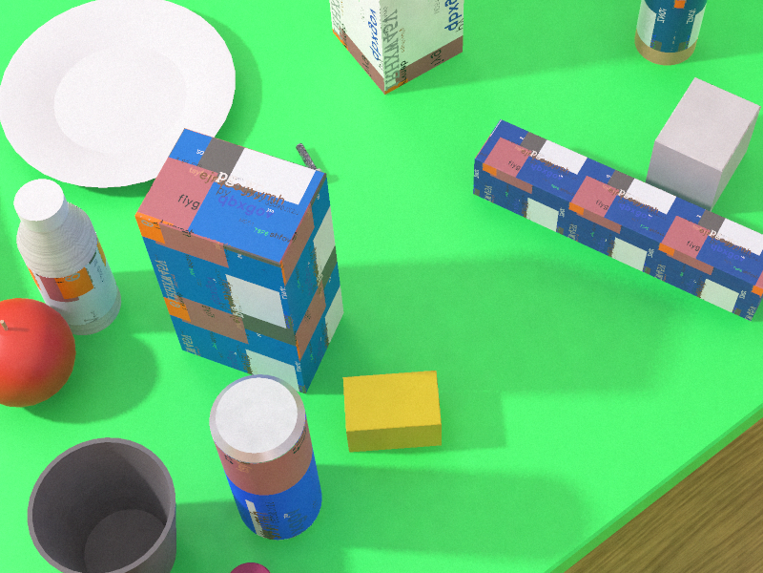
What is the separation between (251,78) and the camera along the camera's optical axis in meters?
1.05

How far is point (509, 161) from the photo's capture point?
954 millimetres

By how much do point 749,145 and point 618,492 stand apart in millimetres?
285

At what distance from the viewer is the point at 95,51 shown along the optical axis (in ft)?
3.50

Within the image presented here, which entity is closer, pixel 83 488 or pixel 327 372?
pixel 83 488

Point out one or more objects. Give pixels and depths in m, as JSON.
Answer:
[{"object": "bottle", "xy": [66, 258], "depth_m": 0.870}, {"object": "cup", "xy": [105, 510], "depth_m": 0.878}]

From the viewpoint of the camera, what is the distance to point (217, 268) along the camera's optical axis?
2.665 feet

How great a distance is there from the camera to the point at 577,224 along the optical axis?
37.60 inches

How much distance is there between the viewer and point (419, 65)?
1037mm

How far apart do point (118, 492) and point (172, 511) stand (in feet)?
0.26

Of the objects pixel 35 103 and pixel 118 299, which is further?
pixel 35 103

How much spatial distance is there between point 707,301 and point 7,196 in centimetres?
49.7

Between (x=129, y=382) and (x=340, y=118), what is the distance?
0.25 meters

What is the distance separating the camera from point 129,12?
1.07 meters

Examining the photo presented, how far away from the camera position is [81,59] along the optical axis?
3.485ft

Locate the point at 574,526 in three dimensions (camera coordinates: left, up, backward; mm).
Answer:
(-120, -149, -873)

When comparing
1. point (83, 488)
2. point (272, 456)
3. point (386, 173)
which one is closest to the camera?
point (272, 456)

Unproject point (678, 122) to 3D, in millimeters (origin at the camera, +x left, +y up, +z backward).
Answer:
(-201, 111, -952)
